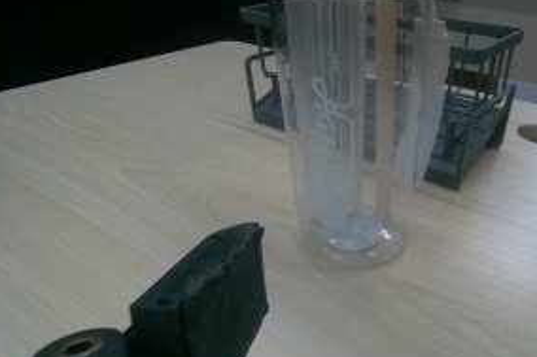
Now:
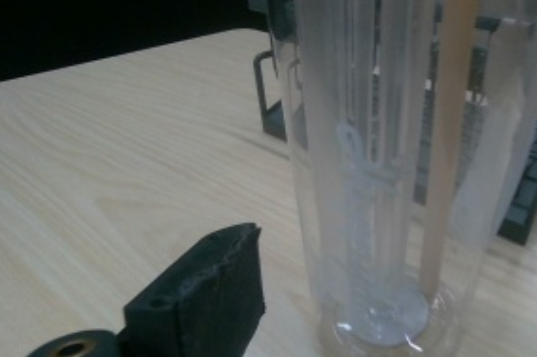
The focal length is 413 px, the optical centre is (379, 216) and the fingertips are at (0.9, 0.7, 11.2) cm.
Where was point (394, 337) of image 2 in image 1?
[358, 245]
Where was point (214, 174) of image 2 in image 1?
[216, 151]
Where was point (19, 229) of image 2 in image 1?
[67, 192]
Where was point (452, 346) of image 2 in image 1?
[400, 250]
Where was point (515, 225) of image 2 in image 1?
[448, 176]
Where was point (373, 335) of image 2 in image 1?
[343, 244]
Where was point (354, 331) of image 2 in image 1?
[329, 243]
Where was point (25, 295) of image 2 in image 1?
[82, 232]
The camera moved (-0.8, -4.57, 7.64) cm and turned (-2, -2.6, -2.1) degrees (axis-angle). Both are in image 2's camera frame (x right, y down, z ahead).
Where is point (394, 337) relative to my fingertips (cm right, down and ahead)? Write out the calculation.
Same point in image 1: (358, 245)
Lens distortion: small
Without the rotation = (358, 245) rotated by (2, 2.6, 2.1) degrees = (376, 230)
Disparity in y = 230 - 337 = -107 px
Pixels from centre = 230 - 216 = 14 px
Depth = (focal length · move down - pixels from centre · move ahead) / disparity = (413 · (-4.57) - 14 · 7.64) / (-107) = (-1887.41 - 106.96) / (-107) = -1994.37 / (-107) = 18.6 cm
Right of the camera = (x - centre x) · depth / focal length = (394 - 379) · 18.6 / 413 = 0.7 cm
Down from the camera = (y - centre y) · depth / focal length = (337 - 216) · 18.6 / 413 = 5.4 cm
From the fingertips = (right, down, depth) - fingertips = (0.7, 5.4, 18.6) - (0.9, 0.7, 11.2) = (-0.2, 4.7, 7.4) cm
If I closed now, would that point be between the fingertips? no
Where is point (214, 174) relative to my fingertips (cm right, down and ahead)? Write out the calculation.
Same point in image 1: (216, 151)
Lens distortion: small
Without the rotation = (216, 151) rotated by (2, 2.6, 2.1) degrees = (239, 132)
Disparity in y = 132 - 174 = -42 px
Pixels from centre = 132 - 216 = -84 px
Depth = (focal length · move down - pixels from centre · move ahead) / disparity = (413 · (-4.57) - (-84) · 7.64) / (-42) = (-1887.41 - (-641.76)) / (-42) = -1245.65 / (-42) = 29.7 cm
Right of the camera = (x - centre x) · depth / focal length = (214 - 379) · 29.7 / 413 = -11.9 cm
Down from the camera = (y - centre y) · depth / focal length = (174 - 216) · 29.7 / 413 = -3.0 cm
From the fingertips = (right, down, depth) - fingertips = (-11.9, -3.0, 29.7) - (0.9, 0.7, 11.2) = (-12.8, -3.7, 18.5) cm
If I closed now, would that point be between the fingertips? no
